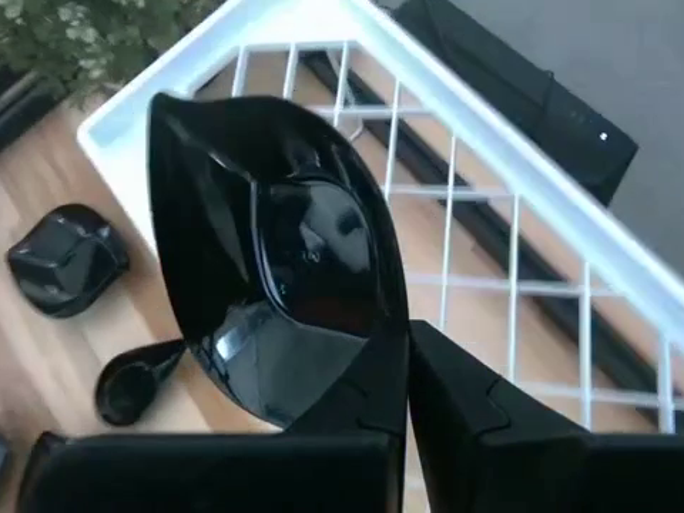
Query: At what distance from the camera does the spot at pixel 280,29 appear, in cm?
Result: 21.2 cm
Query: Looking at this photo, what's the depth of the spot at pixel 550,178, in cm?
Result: 15.9 cm
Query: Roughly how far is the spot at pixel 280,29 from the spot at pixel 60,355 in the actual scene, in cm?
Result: 30.7 cm
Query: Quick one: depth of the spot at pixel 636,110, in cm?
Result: 109.3 cm
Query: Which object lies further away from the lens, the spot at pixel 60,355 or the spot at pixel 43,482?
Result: the spot at pixel 60,355
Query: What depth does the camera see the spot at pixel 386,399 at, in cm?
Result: 6.7 cm
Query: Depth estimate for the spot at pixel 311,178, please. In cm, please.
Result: 11.7 cm
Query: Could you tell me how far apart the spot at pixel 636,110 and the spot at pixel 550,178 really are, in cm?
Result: 118.4 cm
